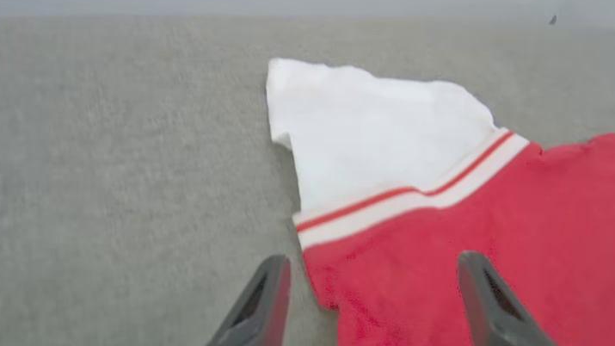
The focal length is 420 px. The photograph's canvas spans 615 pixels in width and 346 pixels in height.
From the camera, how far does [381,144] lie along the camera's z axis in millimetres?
234

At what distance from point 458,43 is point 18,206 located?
306mm

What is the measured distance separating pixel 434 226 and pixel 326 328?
7.2 centimetres

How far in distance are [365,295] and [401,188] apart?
0.202 feet

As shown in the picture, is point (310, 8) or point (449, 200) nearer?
point (449, 200)

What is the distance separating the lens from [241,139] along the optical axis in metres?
0.229

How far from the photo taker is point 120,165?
210 millimetres

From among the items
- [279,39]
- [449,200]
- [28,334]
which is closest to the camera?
[28,334]

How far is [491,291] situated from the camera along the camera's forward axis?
83 millimetres

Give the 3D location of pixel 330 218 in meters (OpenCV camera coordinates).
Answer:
(0.011, 0.020, 0.193)

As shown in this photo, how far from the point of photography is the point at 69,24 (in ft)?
0.920

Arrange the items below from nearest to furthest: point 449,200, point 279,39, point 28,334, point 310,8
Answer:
point 28,334, point 449,200, point 279,39, point 310,8

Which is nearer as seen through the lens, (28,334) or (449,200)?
(28,334)

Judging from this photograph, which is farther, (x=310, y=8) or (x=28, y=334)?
(x=310, y=8)

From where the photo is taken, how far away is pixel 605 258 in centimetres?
20.6

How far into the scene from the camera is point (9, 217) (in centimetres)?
18.7

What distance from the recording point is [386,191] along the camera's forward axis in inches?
8.05

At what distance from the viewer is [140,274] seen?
0.574ft

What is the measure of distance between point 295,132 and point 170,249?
86mm

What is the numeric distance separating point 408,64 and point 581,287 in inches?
7.38

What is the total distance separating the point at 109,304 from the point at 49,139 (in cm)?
9.4

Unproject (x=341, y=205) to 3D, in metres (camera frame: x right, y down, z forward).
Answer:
(0.016, 0.015, 0.198)

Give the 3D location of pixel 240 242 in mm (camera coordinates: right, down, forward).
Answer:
(-29, 30, 188)
